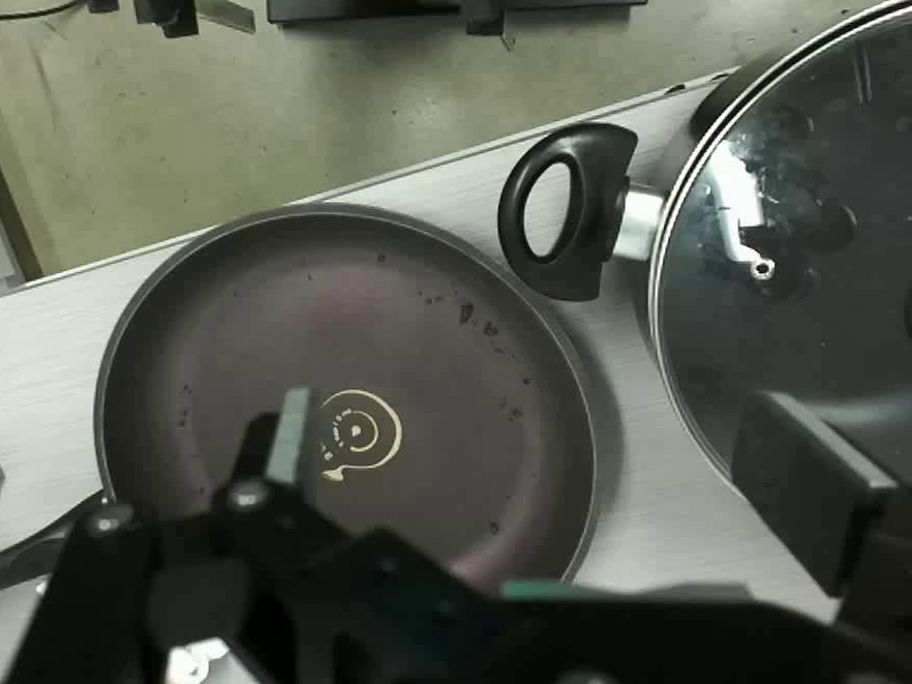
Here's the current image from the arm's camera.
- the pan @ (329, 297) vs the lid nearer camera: lid
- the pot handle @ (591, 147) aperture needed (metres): 0.057
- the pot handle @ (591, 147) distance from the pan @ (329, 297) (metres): 0.210
